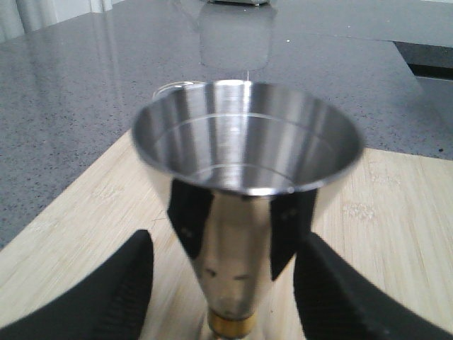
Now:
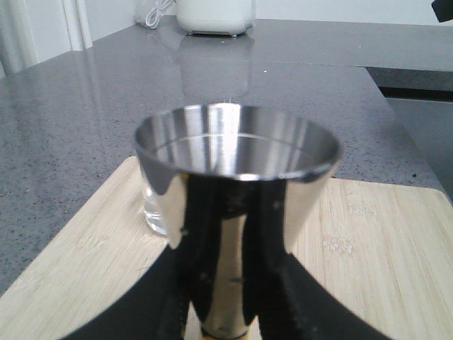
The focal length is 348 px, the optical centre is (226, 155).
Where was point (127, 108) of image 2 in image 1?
[145, 70]
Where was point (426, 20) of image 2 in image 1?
out of view
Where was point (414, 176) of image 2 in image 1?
[440, 150]
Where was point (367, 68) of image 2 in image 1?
[395, 43]
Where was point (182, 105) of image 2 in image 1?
[201, 69]
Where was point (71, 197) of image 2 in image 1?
[87, 151]
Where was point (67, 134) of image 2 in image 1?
[84, 92]
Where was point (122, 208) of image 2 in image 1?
[138, 162]
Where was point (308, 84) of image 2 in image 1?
[332, 56]
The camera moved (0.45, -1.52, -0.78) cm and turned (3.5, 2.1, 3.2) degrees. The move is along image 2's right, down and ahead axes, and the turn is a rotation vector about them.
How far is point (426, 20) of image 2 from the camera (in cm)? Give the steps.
Match in image 1: out of view, so can't triangulate
Depth ≈ 113.3 cm
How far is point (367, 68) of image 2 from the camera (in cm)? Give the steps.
Match in image 1: (395, 43)
Lens distortion: small
Without the rotation = (395, 43) rotated by (-3.5, -2.1, -3.2) degrees = (371, 59)
Disparity in y = 59 - 68 = -9 px, too small to triangulate
Depth ≈ 70.0 cm
